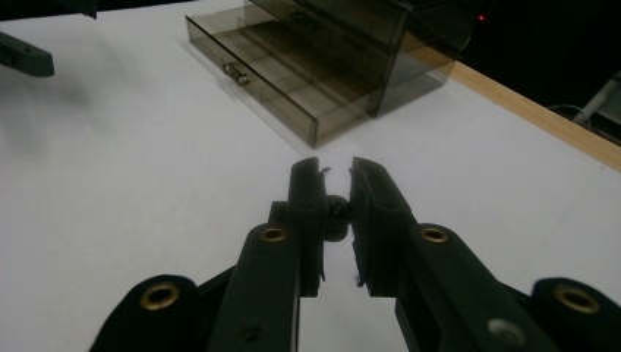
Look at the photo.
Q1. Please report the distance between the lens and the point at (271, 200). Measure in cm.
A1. 23.3 cm.

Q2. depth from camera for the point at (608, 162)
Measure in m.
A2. 0.337 m.

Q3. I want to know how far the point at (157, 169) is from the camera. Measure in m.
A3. 0.240 m.

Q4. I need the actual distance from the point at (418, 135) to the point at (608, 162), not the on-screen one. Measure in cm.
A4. 21.9 cm.

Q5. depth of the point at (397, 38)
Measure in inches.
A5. 10.1 in.

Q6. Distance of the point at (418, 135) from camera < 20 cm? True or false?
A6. False.

